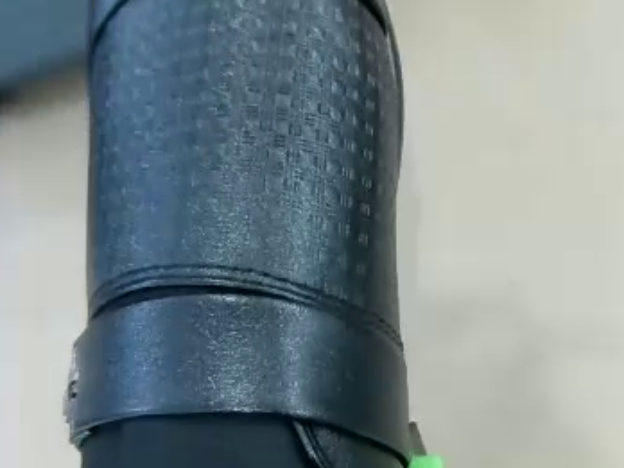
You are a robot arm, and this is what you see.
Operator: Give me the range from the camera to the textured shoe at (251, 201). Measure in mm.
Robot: 107 mm
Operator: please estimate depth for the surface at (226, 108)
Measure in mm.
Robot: 111 mm
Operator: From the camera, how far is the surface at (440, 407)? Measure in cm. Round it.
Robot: 33 cm
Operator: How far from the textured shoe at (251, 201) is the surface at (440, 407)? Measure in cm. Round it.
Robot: 25 cm
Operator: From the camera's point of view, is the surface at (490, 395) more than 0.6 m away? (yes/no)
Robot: no
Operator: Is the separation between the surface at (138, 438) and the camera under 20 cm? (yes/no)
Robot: yes
